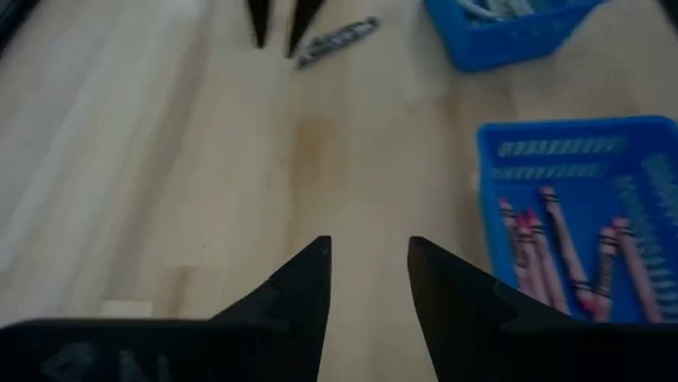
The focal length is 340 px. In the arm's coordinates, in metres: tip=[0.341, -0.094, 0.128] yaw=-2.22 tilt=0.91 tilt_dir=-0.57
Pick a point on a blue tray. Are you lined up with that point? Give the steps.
Blue tray: pixel (606, 159)
Spot straight below the gripper: (377, 331)
Gap right in the picture: about 0.159 m
Gap up in the picture: about 0.100 m
Picture right, in the arm's axes = (cos(yaw), sin(yaw)) = (cos(-2.22), sin(-2.22)) = (-0.605, -0.797)
Picture up, in the arm's axes = (-sin(yaw), cos(yaw)) = (0.797, -0.605)
Move = gap right * picture right + gap up * picture up = 0.159 * (-0.605, -0.797) + 0.100 * (0.797, -0.605) = (-0.016, -0.187) m
New position = tip + move = (0.341, -0.094) + (-0.016, -0.187) = (0.325, -0.281) m
Length of the move = sqrt((-0.016)^2 + (-0.187)^2) = 0.188 m
Lined up (within 0.02 m)? 0.188 >= 0.02, so no
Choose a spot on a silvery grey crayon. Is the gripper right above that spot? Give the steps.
Silvery grey crayon: pixel (325, 44)
Spot straight below the gripper: (377, 331)
Gap right in the picture: about -0.037 m
Gap up in the picture: about 0.269 m
Picture right, in the arm's axes = (cos(yaw), sin(yaw)) = (cos(-2.22), sin(-2.22)) = (-0.605, -0.797)
Picture up, in the arm's axes = (-sin(yaw), cos(yaw)) = (0.797, -0.605)
Move = gap right * picture right + gap up * picture up = -0.037 * (-0.605, -0.797) + 0.269 * (0.797, -0.605) = (0.237, -0.133) m
New position = tip + move = (0.341, -0.094) + (0.237, -0.133) = (0.578, -0.227) m
Length of the move = sqrt(0.237^2 + (-0.133)^2) = 0.272 m
Lined up (within 0.02 m)? 0.272 >= 0.02, so no
